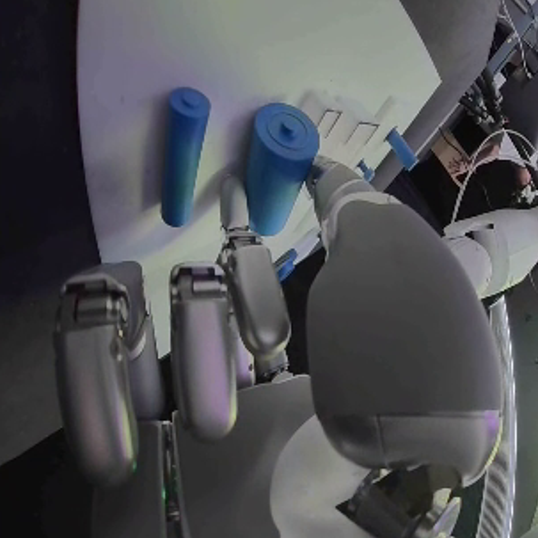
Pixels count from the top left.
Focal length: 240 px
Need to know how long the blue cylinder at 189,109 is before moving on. Approximately 0.049 metres.
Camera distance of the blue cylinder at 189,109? I'd say 0.069 metres.
